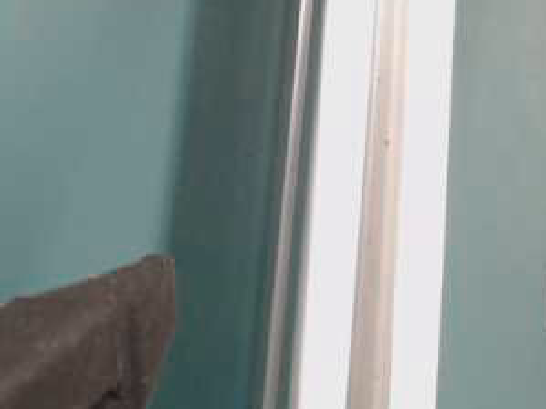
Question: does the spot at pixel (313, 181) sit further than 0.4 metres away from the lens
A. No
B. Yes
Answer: A.

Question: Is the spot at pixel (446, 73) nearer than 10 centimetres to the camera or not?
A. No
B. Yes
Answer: A.

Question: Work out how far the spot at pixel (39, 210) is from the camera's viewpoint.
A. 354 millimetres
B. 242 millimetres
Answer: B.

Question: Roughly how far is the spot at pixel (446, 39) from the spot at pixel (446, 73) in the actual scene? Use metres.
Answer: 0.009 metres

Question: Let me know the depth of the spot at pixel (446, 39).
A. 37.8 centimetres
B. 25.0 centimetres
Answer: B.

